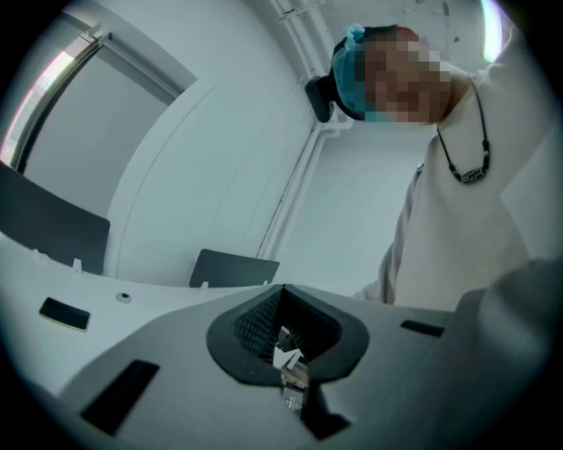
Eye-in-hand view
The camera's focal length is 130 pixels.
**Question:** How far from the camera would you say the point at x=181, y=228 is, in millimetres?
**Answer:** Approximately 629 mm

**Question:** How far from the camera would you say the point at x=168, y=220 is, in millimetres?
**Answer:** Approximately 559 mm

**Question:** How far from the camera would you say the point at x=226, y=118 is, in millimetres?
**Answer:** Approximately 655 mm

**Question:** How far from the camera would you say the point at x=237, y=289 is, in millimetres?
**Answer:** Approximately 893 mm

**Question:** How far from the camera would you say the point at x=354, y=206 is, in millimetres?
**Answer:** Approximately 1259 mm

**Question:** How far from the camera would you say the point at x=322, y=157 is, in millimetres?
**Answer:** Approximately 1635 mm

